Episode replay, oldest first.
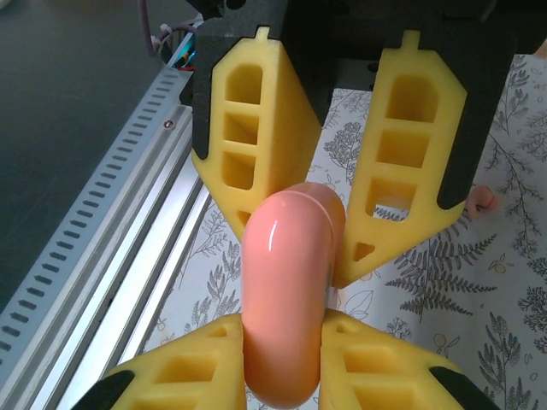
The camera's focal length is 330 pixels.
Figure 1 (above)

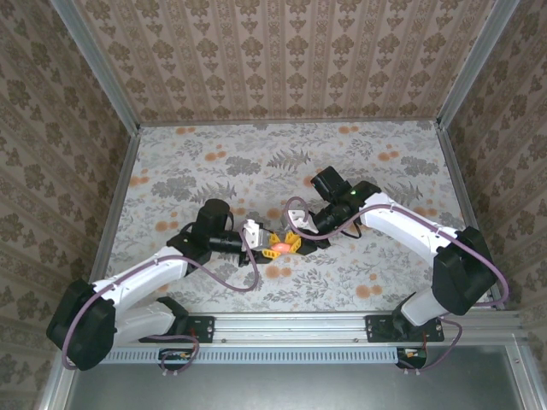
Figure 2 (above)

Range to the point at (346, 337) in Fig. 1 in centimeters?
7.5 centimeters.
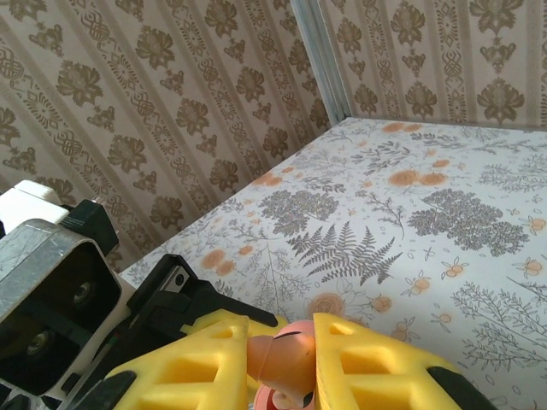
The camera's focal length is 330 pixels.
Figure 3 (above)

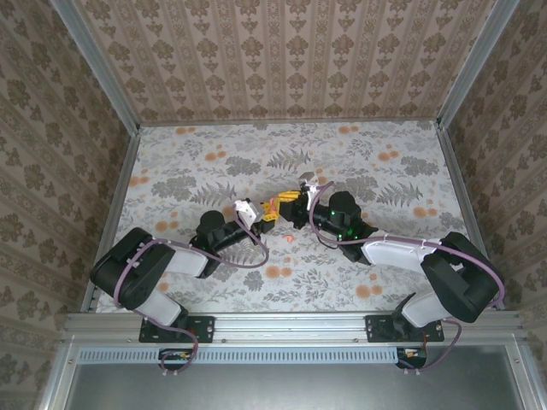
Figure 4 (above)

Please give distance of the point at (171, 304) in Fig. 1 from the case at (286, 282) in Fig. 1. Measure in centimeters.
21.7 centimeters.
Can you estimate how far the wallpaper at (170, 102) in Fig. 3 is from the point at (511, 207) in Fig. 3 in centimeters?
56.2 centimeters.
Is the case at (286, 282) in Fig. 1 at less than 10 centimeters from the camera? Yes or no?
Yes.
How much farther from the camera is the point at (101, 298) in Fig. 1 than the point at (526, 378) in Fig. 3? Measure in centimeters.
4.2 centimeters.
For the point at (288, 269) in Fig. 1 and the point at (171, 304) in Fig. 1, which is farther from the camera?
The point at (171, 304) in Fig. 1.
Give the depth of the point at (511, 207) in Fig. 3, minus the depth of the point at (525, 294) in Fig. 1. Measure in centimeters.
12.1 centimeters.
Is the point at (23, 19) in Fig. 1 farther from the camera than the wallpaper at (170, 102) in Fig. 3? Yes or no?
No.
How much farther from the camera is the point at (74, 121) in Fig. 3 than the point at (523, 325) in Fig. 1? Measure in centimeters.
32.7 centimeters.
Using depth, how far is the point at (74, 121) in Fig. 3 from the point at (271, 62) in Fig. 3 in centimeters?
39.8 centimeters.
